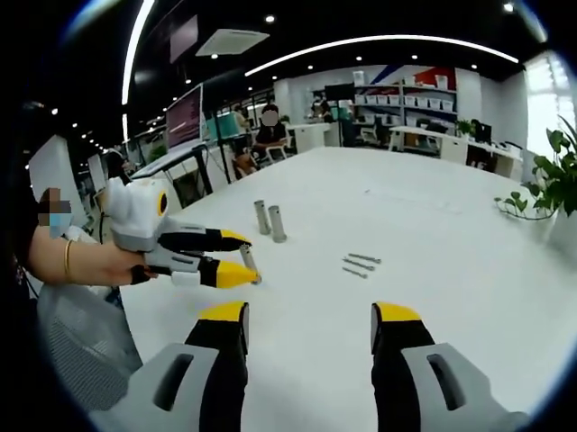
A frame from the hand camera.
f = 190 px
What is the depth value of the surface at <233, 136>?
~65.5 in

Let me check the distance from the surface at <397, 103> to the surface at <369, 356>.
~217.1 in

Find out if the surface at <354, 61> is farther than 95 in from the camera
yes

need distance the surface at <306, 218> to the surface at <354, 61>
~231.9 in

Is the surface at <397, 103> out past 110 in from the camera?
yes

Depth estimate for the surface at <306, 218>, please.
~15.7 in

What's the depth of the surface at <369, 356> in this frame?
~5.8 in

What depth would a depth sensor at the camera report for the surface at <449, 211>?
~13.9 in

